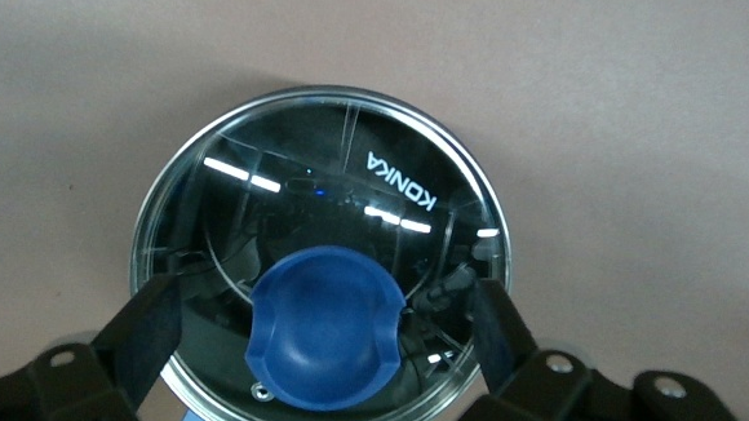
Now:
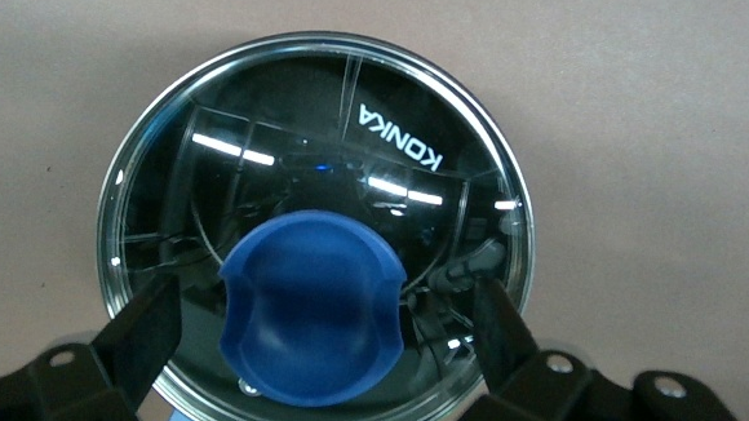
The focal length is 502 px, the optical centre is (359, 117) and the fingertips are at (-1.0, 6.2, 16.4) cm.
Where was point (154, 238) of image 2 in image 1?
[162, 251]
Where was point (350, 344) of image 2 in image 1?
[356, 358]
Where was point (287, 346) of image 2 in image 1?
[302, 359]
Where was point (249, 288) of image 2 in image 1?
[272, 309]
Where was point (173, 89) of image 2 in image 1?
[204, 130]
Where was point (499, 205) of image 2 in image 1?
[480, 233]
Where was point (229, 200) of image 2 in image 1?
[237, 219]
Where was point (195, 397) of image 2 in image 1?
[208, 400]
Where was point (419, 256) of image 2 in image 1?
[408, 278]
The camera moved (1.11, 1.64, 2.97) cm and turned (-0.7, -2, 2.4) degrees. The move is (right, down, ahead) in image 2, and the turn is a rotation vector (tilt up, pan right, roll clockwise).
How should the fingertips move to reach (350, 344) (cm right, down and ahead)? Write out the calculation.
Match in image 1: (356, 358)
Lens distortion: small
Without the rotation = (356, 358) rotated by (0.7, 2, -2.4) degrees = (383, 350)
Disparity in x = 383 - 350 = 33 px
Pixels from centre = 383 - 359 = 24 px
Depth = (focal length * move right - pixels from centre * move ahead) / disparity = (502 * 1.11 - 24 * 2.97) / 33 = (557.22 - 71.28) / 33 = 485.94 / 33 = 14.7 cm
Right of the camera = (x - centre x) * depth / focal length = (350 - 359) * 14.7 / 502 = -0.3 cm
Down from the camera = (y - centre y) * depth / focal length = (344 - 117) * 14.7 / 502 = 6.6 cm
From the fingertips = (right, down, depth) - fingertips = (-0.3, 6.6, 14.7) - (-1.0, 6.2, 16.4) = (0.7, 0.4, -1.7) cm
Between the fingers? yes
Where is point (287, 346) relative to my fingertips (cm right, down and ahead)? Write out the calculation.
Match in image 1: (302, 359)
Lens distortion: small
Without the rotation = (302, 359) rotated by (0.7, 2, -2.4) degrees = (330, 353)
Disparity in x = 330 - 287 = 43 px
Pixels from centre = 330 - 359 = -29 px
Depth = (focal length * move right - pixels from centre * move ahead) / disparity = (502 * 1.11 - (-29) * 2.97) / 43 = (557.22 - (-86.13)) / 43 = 643.35 / 43 = 15.0 cm
Right of the camera = (x - centre x) * depth / focal length = (287 - 359) * 15.0 / 502 = -2.2 cm
Down from the camera = (y - centre y) * depth / focal length = (346 - 117) * 15.0 / 502 = 6.8 cm
From the fingertips = (right, down, depth) - fingertips = (-2.2, 6.8, 15.0) - (-1.0, 6.2, 16.4) = (-1.2, 0.6, -1.4) cm
Between the fingers? yes
